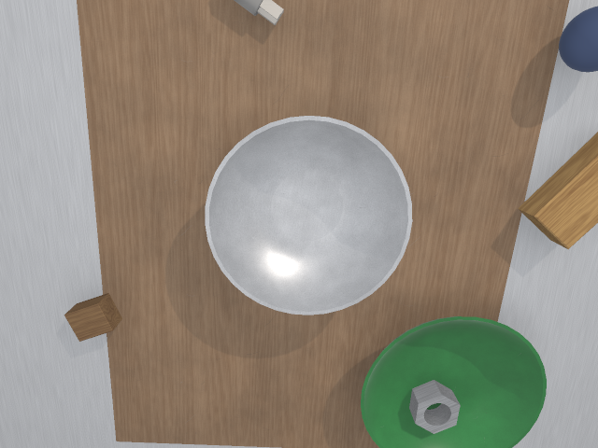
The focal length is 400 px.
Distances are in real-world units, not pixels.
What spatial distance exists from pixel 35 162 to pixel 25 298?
12.5 centimetres

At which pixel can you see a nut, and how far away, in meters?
(436, 414), 0.386 meters

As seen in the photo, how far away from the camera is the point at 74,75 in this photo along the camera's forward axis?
308 mm

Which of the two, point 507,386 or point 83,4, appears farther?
point 507,386

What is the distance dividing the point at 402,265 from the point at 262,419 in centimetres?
20.8

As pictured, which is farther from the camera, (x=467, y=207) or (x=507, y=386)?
(x=507, y=386)

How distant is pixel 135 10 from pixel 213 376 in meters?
0.318

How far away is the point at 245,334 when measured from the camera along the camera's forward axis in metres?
0.374

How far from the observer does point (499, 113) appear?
0.320 metres

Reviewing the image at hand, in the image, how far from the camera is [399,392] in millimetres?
390

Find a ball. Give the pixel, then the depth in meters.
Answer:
(581, 42), 0.274 meters

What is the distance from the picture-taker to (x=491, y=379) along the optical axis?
384 mm

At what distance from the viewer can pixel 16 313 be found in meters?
0.366

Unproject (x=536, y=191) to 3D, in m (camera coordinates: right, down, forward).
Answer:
(0.197, -0.027, 0.335)

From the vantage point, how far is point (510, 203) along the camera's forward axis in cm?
34.1

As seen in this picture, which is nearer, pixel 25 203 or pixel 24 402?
pixel 25 203

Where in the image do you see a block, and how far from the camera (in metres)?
(93, 317), 0.344 metres

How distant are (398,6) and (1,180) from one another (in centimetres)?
34.2

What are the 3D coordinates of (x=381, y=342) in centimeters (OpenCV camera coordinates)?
(7.7, 11.1, 37.8)

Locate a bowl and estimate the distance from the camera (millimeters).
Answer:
(308, 215), 338 millimeters

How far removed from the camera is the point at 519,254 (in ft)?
1.163
